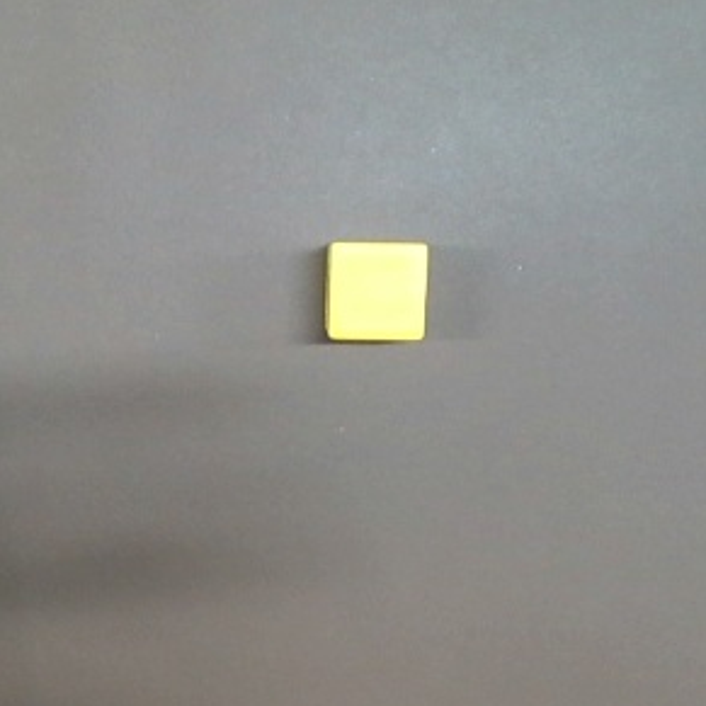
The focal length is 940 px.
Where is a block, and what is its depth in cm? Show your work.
Location: (374, 277)
Opposite edges: (328, 290), (425, 294)
Apparent size = √((425 - 328)² + (294 - 290)²) = 97 px
Physical size ≈ 5.2 cm
Distance = focal length · physical size / apparent size = 940 · 5.2 / 97 = 50.4 cm
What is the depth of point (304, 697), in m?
0.596
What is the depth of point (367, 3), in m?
0.497
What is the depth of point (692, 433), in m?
0.550
